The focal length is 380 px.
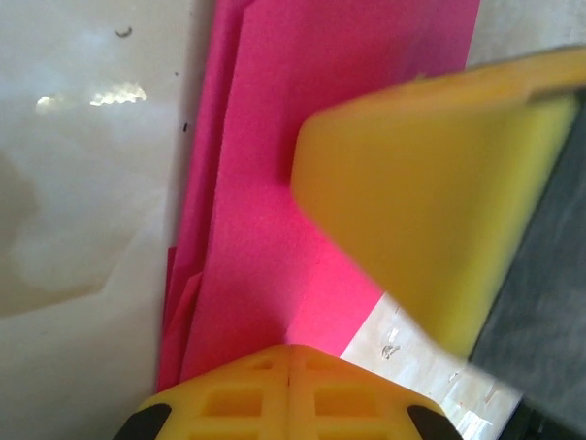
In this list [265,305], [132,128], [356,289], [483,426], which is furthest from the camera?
[483,426]

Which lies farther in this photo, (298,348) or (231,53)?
(298,348)

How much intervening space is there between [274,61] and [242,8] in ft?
0.034

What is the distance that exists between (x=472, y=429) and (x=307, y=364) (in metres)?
0.230

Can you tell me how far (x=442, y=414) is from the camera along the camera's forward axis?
0.203 ft

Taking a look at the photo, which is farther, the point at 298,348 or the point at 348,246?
the point at 298,348

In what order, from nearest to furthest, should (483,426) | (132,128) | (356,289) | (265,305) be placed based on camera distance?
1. (132,128)
2. (265,305)
3. (356,289)
4. (483,426)

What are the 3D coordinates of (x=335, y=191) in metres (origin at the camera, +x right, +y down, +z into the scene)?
(0.007, -0.005, 0.064)

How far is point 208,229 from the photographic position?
0.227 ft

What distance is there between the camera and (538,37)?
0.160 metres

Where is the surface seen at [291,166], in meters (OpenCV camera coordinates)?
(0.000, -0.011, 0.079)

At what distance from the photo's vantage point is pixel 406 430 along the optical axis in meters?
0.057

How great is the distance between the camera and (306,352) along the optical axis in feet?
0.279

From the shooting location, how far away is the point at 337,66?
8.0cm

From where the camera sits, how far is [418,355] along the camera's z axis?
15.4cm

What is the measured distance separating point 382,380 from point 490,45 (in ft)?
0.390

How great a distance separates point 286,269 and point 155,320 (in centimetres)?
3.1

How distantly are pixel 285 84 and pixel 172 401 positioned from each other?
60 millimetres

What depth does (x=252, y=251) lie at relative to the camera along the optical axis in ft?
0.255

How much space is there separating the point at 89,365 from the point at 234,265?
0.030 m

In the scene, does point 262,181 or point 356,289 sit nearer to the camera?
point 262,181

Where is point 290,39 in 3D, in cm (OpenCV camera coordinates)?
(0.0, -3.3, 7.0)

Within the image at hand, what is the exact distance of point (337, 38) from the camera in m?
0.078
